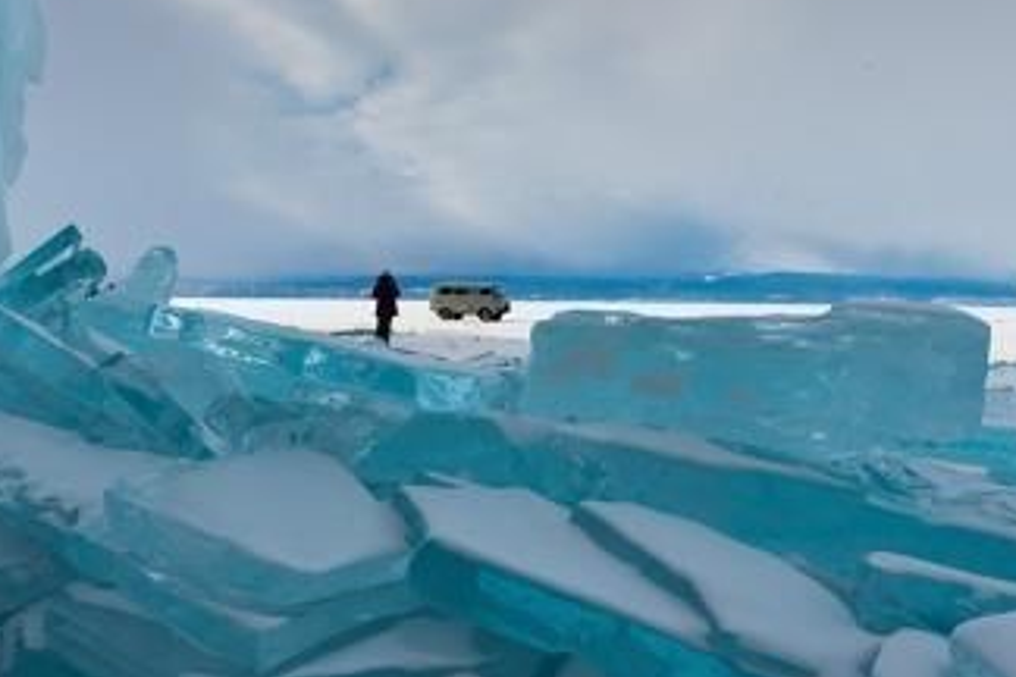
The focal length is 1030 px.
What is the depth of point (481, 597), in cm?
189.3
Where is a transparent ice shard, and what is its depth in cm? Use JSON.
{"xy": [779, 496], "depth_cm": 253.4}
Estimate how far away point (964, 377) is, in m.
3.22
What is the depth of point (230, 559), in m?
1.82
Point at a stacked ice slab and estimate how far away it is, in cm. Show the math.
Position in the image: (769, 374)
Edges: (528, 371), (983, 377)
Apparent span = √((983 - 528)² + (377 - 371)²) = 455 px
Actual span ≈ 145.0 cm
Depth = focal length · actual span / apparent span = 1030 · 145.0 / 455 = 328.2 cm
